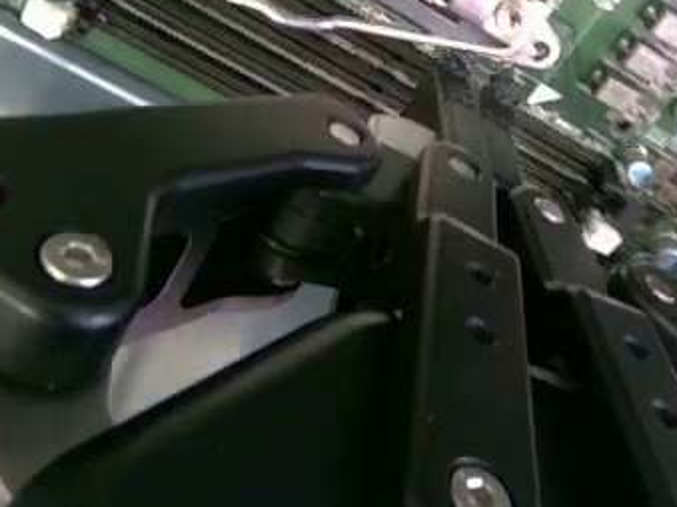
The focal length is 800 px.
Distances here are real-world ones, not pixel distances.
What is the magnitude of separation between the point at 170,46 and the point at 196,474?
0.153m

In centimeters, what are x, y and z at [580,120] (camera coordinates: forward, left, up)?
(20.3, -6.4, 3.5)

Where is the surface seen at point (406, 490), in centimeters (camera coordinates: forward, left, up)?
(6.3, -0.5, -1.8)

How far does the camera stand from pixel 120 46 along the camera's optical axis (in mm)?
201

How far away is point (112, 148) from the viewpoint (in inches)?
3.49

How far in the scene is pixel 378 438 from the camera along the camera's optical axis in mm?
74

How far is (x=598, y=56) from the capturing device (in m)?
0.190

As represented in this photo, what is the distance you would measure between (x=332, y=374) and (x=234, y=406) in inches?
0.46

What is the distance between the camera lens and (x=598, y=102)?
0.198 metres

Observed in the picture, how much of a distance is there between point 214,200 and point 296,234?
0.051 feet

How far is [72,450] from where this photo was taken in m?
0.066

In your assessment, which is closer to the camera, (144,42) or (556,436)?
(556,436)

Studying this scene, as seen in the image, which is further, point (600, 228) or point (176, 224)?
point (600, 228)

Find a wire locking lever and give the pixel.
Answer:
[364, 28]

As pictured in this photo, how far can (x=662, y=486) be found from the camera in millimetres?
73

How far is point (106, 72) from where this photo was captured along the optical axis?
0.204 m

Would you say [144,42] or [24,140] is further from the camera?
[144,42]
